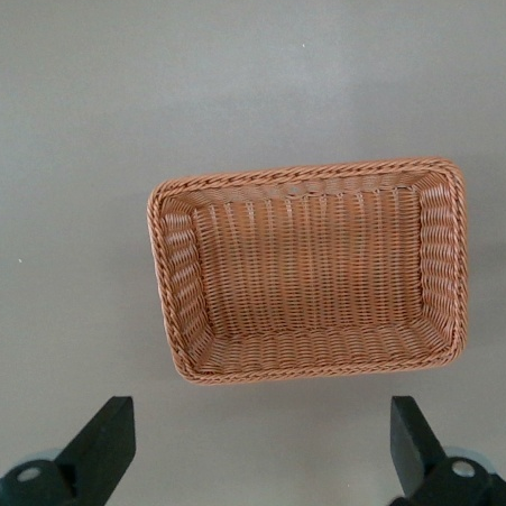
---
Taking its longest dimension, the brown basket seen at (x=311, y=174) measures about 34.0 cm.
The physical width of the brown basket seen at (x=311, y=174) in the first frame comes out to 23.8 cm.
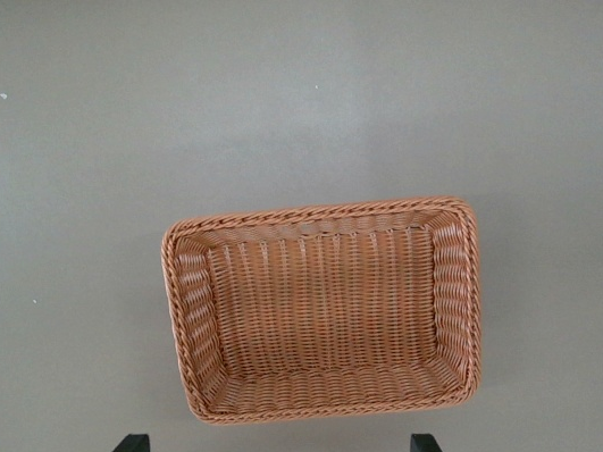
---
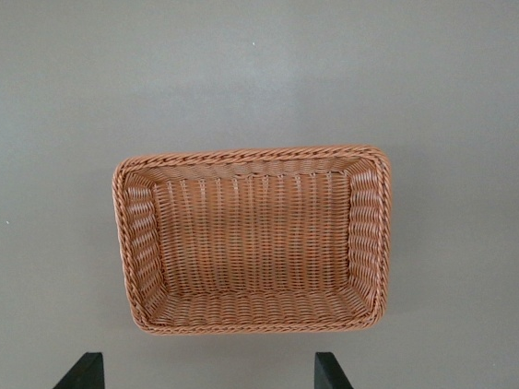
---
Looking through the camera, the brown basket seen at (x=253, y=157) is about 42.9 cm away.
